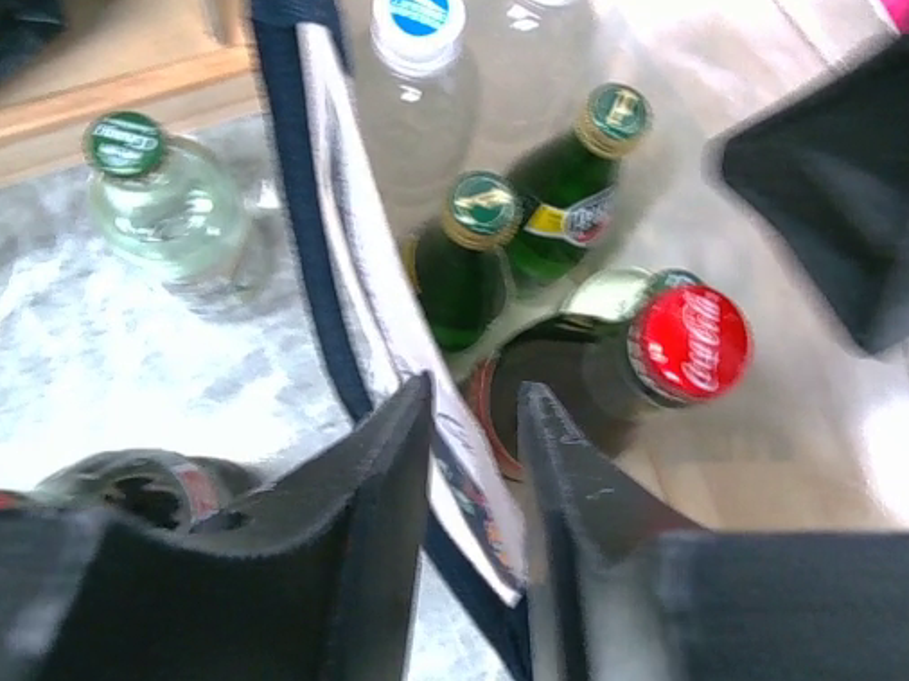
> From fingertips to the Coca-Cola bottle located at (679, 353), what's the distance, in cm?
Roughly 4.7 cm
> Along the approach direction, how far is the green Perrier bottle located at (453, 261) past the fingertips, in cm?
Roughly 12.1 cm
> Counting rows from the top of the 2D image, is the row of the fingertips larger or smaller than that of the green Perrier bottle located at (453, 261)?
Larger
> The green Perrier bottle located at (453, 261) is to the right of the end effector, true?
Nope
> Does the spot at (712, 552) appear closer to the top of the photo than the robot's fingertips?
Nope
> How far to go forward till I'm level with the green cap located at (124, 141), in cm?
Roughly 13.1 cm
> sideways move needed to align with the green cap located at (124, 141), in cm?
13.7 cm left
